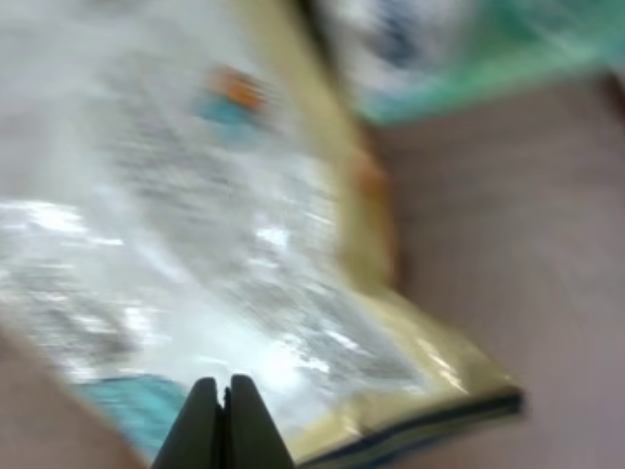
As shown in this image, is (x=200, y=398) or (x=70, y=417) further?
(x=70, y=417)

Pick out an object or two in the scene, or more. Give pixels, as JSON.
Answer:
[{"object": "yellow pouch", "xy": [106, 172]}]

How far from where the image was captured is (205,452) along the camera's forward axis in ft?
0.230

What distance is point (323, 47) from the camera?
0.467ft

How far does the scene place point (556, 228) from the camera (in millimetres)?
188

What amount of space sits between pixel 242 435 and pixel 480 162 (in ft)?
0.397

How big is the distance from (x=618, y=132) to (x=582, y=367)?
0.318 feet

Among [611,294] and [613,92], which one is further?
[611,294]

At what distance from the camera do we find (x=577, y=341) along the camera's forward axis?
0.718ft

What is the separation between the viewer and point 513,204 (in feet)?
0.591

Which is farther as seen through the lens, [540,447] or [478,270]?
[540,447]

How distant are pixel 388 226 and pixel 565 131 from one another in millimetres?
55

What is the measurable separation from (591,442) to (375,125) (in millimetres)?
179

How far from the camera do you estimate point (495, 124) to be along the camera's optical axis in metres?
0.164

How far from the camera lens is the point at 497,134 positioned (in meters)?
0.166

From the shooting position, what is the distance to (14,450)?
8.58 inches

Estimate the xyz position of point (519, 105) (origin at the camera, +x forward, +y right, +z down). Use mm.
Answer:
(161, 56, -35)

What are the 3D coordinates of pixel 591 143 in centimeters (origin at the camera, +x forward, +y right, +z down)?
(17.2, 7.8, -2.6)
